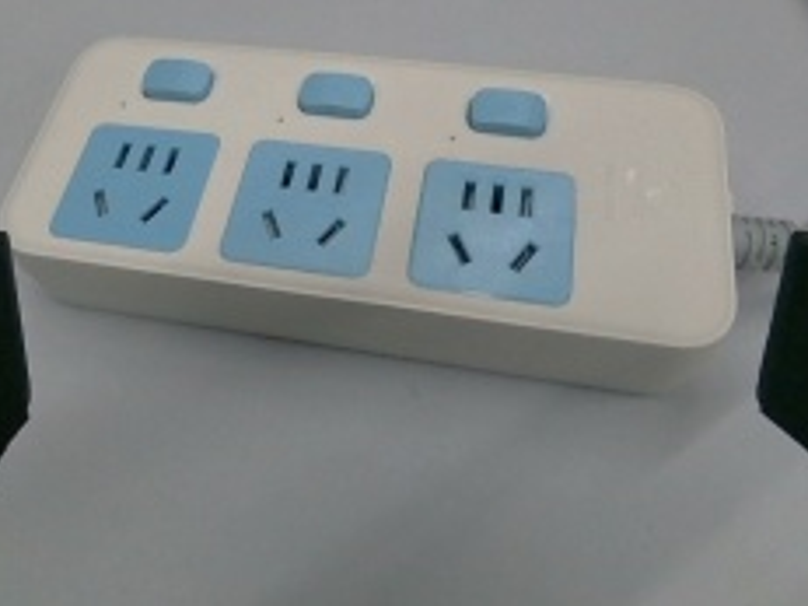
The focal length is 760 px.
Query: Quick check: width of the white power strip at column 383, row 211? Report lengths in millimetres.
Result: 73 millimetres
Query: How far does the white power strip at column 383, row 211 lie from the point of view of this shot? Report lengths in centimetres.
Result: 17.2 centimetres
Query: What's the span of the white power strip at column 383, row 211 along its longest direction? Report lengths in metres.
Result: 0.168 metres
